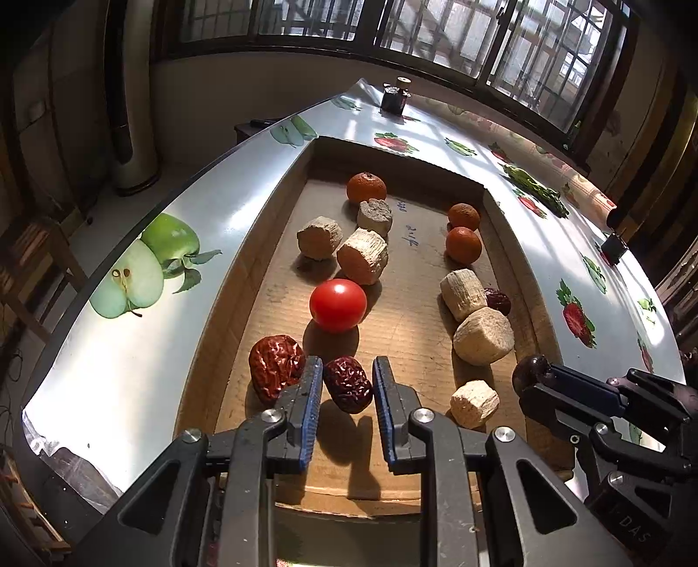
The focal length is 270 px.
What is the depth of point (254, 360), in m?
0.11
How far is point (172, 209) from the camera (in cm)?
16.2
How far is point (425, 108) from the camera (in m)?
0.56
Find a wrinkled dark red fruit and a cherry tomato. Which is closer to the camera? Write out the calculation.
Wrinkled dark red fruit: pixel (345, 378), depth ≈ 11.3 cm
Cherry tomato: pixel (338, 302), depth ≈ 13.7 cm
Depths: 11.3 < 13.7
Closer to the camera: wrinkled dark red fruit
